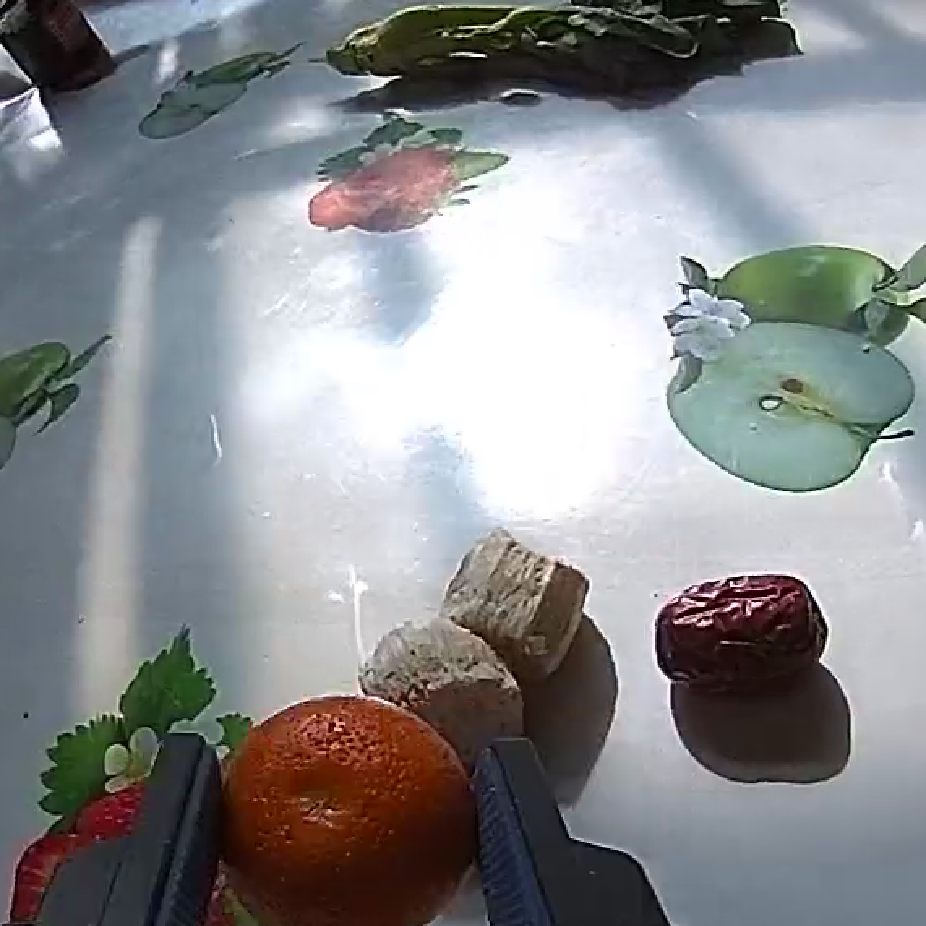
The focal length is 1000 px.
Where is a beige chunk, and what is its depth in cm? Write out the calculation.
Location: (510, 595)
Opposite edges: (455, 575), (574, 638)
Size in the image = √((574 - 455)² + (638 - 575)²) = 135 px
Physical size ≈ 2.6 cm
Depth = focal length × physical size / size in the image = 1000 × 2.6 / 135 = 19.3 cm
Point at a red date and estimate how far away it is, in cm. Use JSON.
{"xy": [735, 631], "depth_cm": 16.6}
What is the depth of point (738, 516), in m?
0.202
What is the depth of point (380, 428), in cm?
26.1
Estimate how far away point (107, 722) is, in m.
0.226
